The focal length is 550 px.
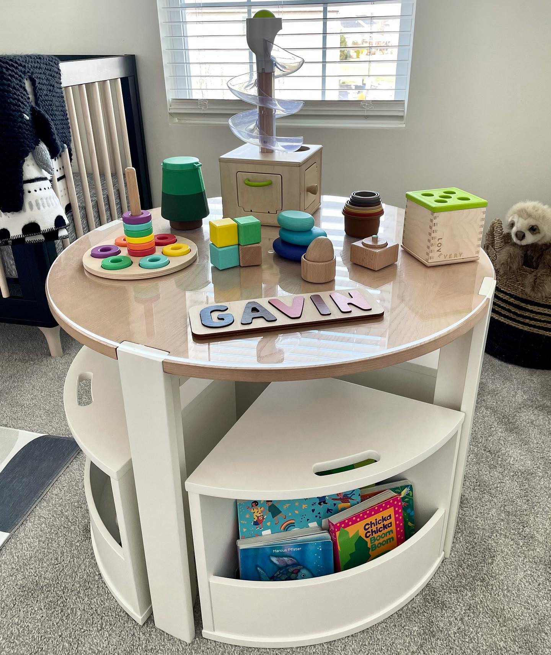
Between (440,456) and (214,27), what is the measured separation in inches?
67.7

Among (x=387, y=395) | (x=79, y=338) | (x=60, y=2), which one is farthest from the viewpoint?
(x=60, y=2)

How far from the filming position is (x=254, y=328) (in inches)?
33.2

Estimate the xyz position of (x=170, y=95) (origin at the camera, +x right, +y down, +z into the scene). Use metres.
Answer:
(-0.40, -0.89, 2.11)

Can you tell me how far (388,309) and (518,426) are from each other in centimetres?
85

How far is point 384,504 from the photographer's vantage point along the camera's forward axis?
102 cm

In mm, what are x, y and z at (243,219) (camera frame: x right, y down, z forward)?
(-61, -208, 1048)

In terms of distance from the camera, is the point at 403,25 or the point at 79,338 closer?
the point at 79,338

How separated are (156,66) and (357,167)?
852 millimetres

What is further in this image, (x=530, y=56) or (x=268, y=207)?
(x=530, y=56)

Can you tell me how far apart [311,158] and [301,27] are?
893mm

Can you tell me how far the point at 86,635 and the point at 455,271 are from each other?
3.14 feet

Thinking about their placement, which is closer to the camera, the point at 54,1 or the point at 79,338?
the point at 79,338

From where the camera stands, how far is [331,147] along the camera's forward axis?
2029 millimetres

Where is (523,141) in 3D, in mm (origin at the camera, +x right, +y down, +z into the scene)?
(834, -624, 1837)

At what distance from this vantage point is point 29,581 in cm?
109

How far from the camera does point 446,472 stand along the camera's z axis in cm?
102

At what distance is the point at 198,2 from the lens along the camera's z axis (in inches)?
77.1

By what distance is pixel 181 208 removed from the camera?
121cm

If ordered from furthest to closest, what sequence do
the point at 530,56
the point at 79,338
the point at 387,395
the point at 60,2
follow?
the point at 60,2
the point at 530,56
the point at 387,395
the point at 79,338

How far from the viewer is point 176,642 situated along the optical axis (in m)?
0.98

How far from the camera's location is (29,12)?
6.91ft

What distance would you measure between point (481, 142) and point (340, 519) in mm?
1451
